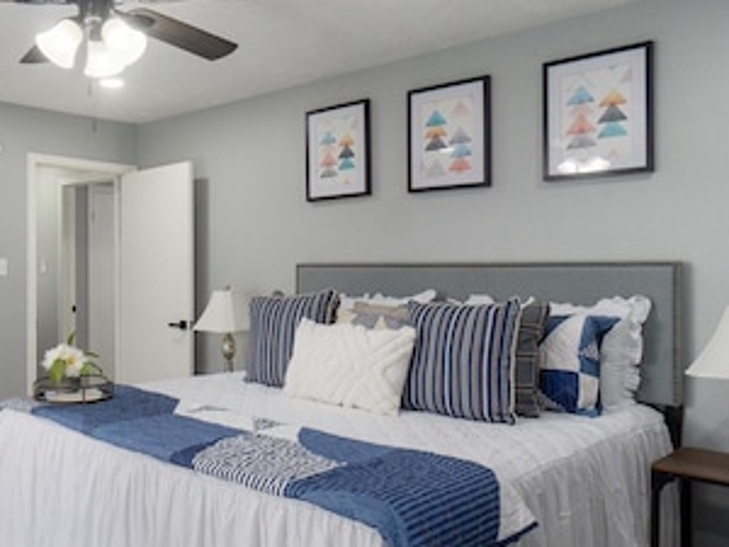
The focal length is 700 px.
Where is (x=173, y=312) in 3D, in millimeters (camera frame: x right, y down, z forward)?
(-1328, 270, 4624)

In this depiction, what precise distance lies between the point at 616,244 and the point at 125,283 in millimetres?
3267

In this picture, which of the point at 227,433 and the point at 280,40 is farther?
the point at 280,40

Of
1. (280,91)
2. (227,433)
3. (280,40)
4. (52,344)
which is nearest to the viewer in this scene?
(227,433)

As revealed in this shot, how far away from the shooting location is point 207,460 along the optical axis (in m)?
1.86

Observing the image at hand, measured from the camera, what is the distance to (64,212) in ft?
19.5

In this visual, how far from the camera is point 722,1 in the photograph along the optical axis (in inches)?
122

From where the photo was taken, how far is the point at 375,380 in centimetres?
277

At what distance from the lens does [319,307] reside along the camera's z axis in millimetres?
3406

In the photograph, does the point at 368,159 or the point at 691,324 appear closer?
the point at 691,324

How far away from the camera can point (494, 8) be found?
127 inches

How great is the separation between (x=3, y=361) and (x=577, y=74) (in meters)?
3.67

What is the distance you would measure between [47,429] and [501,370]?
1.68 metres

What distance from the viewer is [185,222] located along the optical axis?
4558 millimetres

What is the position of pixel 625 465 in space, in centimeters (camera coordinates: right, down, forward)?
(86, 67, 260)

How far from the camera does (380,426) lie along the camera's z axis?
2502mm

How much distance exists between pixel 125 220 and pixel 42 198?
1374 millimetres

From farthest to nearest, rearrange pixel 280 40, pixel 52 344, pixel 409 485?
1. pixel 52 344
2. pixel 280 40
3. pixel 409 485

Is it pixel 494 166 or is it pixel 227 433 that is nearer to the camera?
pixel 227 433

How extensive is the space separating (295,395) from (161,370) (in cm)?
205

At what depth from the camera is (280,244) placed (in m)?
4.36

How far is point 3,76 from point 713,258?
3612mm

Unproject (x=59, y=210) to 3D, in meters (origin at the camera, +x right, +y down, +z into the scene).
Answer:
(-2.76, -0.58, 5.89)
